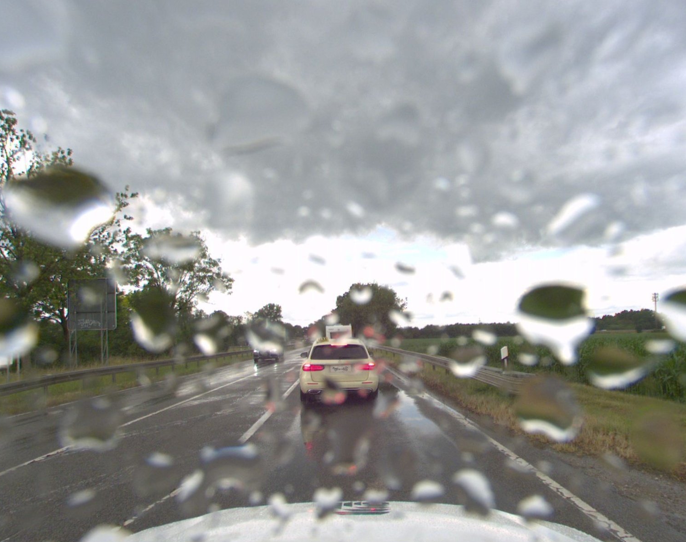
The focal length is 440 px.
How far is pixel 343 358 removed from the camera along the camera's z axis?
9.45 meters

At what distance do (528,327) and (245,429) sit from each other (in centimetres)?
571

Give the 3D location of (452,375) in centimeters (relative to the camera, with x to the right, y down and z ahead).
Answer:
(342, 327, 1361)

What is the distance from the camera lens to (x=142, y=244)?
108 feet

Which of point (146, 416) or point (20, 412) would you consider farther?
point (20, 412)

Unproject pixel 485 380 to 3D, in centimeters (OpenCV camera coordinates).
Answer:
(319, 244, 970)

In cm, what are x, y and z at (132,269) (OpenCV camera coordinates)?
(-1591, 4, 3383)

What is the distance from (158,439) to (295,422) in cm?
221

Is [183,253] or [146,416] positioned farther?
[183,253]

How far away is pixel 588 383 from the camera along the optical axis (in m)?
18.6

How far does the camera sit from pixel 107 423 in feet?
26.4

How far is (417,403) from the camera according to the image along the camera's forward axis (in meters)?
9.44

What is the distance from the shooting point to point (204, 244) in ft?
127

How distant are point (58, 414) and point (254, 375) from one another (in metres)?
9.39

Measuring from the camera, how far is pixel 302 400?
9.55 meters

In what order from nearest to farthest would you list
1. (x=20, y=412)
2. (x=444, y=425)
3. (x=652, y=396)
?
(x=444, y=425)
(x=20, y=412)
(x=652, y=396)

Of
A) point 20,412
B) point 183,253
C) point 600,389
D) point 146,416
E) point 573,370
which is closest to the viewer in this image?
point 146,416

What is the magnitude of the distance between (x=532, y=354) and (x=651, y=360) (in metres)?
9.51

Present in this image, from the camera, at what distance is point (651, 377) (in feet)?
48.1

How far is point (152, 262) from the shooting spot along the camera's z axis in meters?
36.2

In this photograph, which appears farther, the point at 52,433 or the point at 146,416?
the point at 146,416

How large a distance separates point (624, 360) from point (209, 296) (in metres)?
28.2

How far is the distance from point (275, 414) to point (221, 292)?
3317cm
